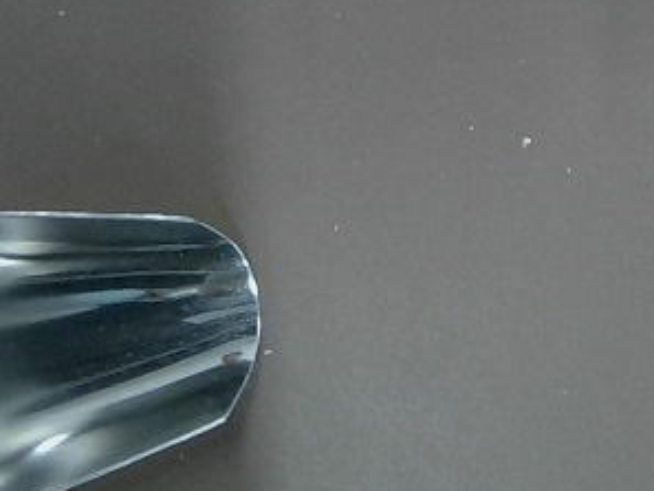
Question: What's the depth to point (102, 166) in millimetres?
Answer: 351

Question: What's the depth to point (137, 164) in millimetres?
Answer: 350

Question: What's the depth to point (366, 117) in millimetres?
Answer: 340

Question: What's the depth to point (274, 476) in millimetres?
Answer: 366

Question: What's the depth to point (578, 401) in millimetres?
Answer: 352

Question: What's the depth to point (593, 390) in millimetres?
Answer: 351

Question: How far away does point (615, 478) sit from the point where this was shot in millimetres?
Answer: 356

